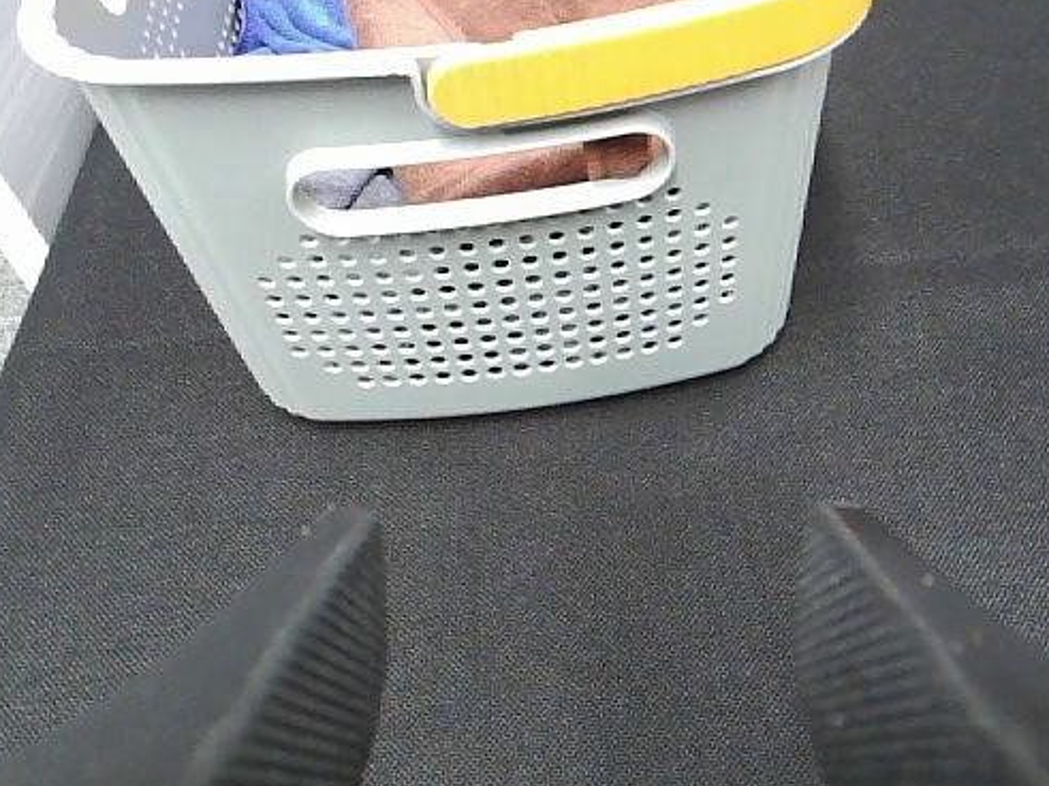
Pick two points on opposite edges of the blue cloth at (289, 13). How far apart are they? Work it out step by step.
Physical size ≈ 5.1 cm
Opposite edges: (243, 15), (345, 12)
Size in pixels = sqrt((345 - 243)^2 + (15 - 12)^2) = 102 px
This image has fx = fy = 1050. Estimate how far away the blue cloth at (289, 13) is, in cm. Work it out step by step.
Depth = focal length * physical size / size in pixels = 1050 * 5.1 / 102 = 52.5 cm
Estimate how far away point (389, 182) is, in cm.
44.1
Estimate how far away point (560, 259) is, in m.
0.37
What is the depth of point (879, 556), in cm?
10.2
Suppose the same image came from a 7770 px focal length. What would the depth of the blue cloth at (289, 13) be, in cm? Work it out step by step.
Depth = focal length * physical size / size in pixels = 7770 * 5.1 / 102 = 388.5 cm
